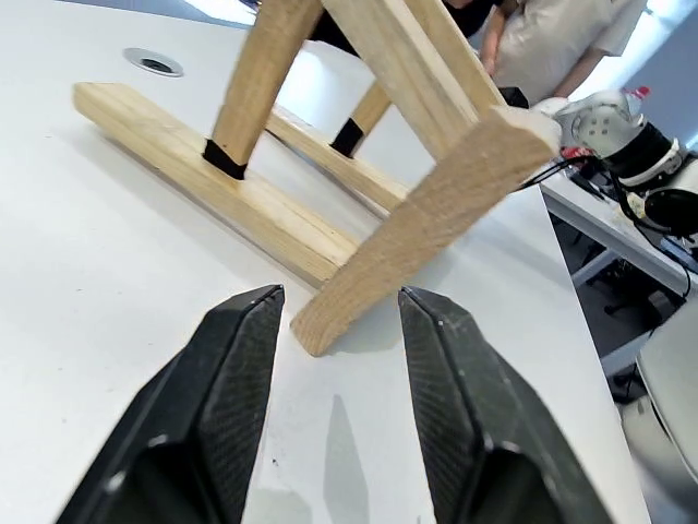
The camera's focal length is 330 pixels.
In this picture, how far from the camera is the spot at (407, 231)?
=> From the lens, the spot at (407, 231) is about 5.4 inches away.
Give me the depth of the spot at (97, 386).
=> The estimated depth of the spot at (97, 386) from the camera is 5.3 inches.
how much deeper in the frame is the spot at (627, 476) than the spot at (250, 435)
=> The depth gap between the spot at (250, 435) and the farther spot at (627, 476) is 6.4 inches.
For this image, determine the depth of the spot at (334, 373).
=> The camera sees the spot at (334, 373) at a depth of 7.4 inches.
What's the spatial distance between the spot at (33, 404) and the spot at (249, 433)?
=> The distance from the spot at (33, 404) to the spot at (249, 433) is 4.2 inches.
